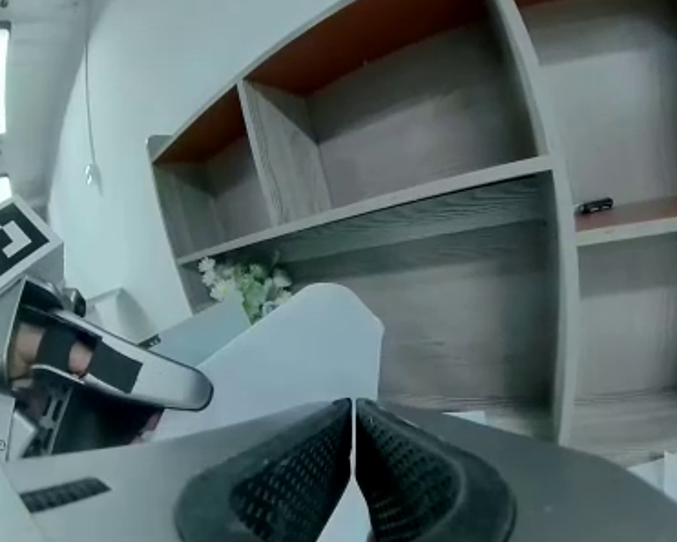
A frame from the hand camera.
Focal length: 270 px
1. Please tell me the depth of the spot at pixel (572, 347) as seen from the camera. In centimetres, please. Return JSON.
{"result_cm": 19.9}
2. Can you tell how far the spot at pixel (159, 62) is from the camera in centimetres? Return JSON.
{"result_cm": 61.0}
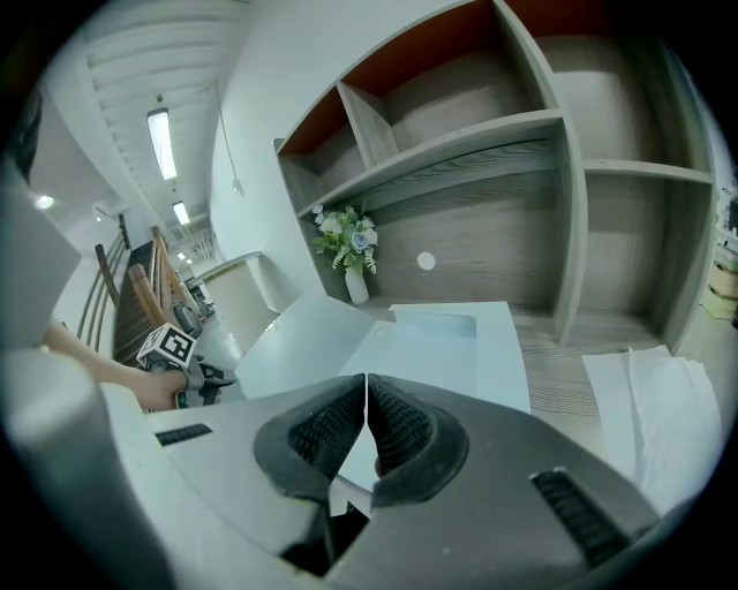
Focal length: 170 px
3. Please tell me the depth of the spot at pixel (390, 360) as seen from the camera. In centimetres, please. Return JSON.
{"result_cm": 32.2}
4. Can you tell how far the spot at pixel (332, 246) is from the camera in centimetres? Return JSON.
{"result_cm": 46.1}
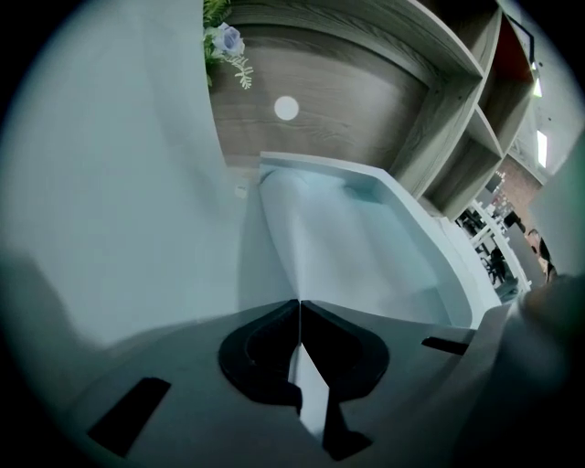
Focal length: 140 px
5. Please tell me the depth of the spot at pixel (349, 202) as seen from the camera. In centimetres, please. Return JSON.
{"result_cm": 19.6}
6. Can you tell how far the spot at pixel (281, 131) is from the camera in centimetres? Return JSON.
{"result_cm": 26.0}
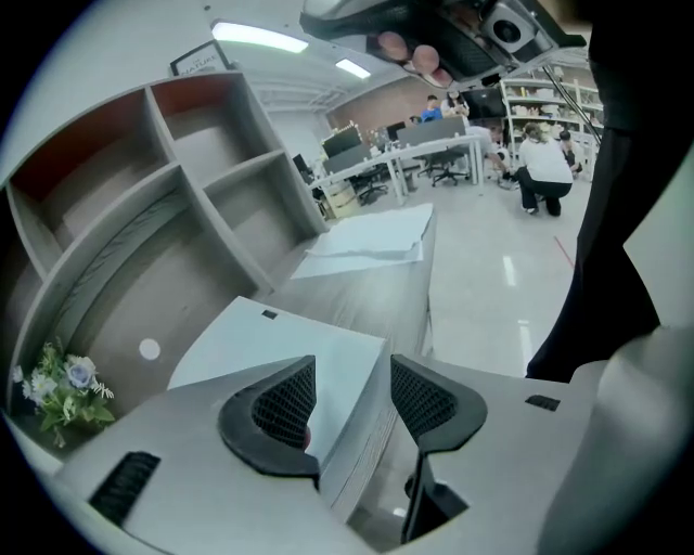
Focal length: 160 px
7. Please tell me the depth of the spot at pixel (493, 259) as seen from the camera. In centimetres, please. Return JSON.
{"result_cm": 97.8}
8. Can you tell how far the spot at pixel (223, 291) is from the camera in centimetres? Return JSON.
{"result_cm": 36.8}
